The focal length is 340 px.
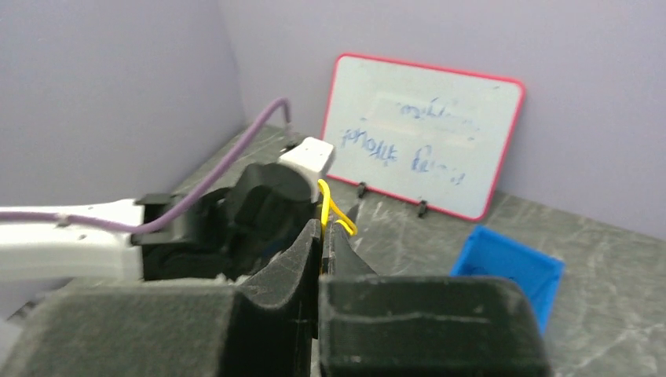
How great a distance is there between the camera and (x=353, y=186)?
0.87 m

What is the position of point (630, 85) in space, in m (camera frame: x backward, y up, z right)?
(-0.588, 0.177, 0.508)

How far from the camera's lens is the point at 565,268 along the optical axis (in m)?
0.68

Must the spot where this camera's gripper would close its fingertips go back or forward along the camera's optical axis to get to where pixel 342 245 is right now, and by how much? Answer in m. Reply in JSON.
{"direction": "back", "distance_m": 0.040}

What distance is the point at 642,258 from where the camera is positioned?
692 mm

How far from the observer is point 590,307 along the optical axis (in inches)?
24.66

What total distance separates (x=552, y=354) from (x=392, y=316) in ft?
2.31

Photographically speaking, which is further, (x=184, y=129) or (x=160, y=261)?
(x=184, y=129)

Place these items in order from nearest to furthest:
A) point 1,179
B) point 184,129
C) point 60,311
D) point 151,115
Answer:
point 60,311 < point 1,179 < point 151,115 < point 184,129

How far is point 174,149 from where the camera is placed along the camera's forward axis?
890mm

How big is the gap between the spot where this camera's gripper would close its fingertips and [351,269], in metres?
0.06

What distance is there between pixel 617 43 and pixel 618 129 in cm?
16.5

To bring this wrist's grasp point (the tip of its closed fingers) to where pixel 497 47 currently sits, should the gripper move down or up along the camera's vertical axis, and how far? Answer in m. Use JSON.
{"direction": "up", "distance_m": 0.286}

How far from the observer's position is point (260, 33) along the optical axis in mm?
869

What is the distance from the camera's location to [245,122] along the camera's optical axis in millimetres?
1109

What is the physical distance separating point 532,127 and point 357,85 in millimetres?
389

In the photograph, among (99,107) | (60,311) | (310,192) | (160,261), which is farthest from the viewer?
(99,107)

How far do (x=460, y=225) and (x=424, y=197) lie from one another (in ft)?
0.34

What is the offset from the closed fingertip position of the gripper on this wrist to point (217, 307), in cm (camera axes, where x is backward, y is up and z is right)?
(11.7, 0.7, -0.6)

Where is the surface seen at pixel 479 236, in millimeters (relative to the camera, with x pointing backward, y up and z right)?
(-627, -92, 259)

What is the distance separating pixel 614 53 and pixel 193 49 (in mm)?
899

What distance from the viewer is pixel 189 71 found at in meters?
0.87

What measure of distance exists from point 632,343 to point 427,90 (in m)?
0.59

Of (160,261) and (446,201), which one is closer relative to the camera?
(160,261)

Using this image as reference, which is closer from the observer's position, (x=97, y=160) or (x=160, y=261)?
(x=160, y=261)

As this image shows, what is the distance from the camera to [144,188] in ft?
2.75

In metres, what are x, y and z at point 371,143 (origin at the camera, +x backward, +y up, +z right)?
(-0.805, 0.103, 0.075)
